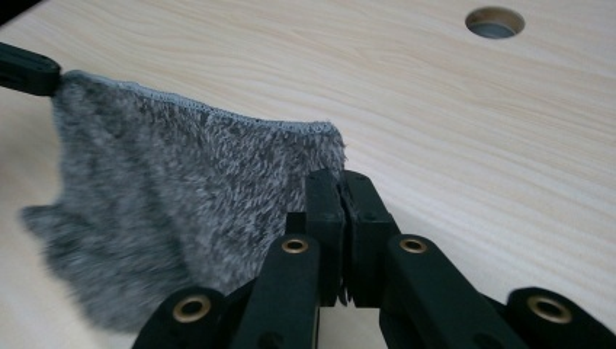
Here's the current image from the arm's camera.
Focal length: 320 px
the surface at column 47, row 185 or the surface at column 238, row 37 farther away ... The surface at column 238, row 37
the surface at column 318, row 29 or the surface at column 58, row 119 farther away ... The surface at column 318, row 29
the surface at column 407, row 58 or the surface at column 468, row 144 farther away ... The surface at column 407, row 58
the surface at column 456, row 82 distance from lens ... 0.257 meters
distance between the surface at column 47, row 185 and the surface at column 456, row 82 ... 0.349 meters
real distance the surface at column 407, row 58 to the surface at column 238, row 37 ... 0.174 meters
